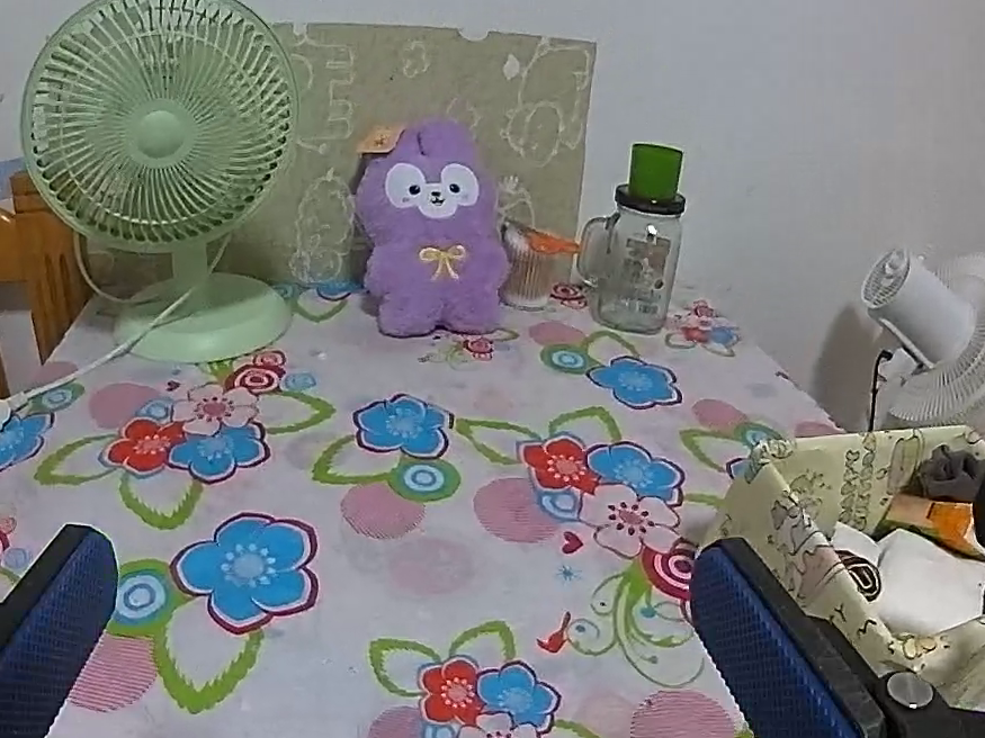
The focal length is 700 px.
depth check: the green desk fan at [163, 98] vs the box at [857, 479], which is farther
I think the green desk fan.
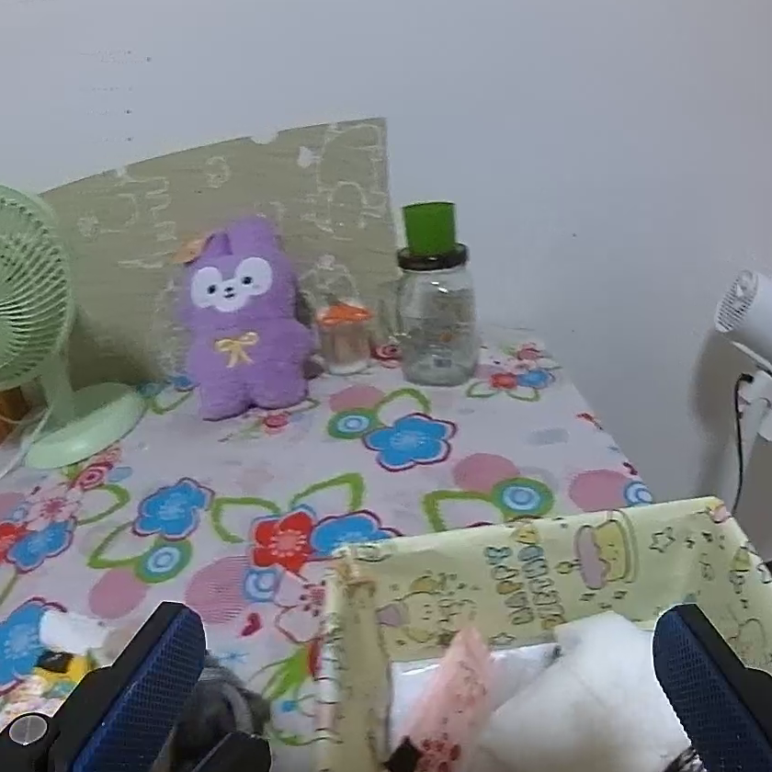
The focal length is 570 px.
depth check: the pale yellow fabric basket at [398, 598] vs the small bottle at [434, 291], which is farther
I think the small bottle.
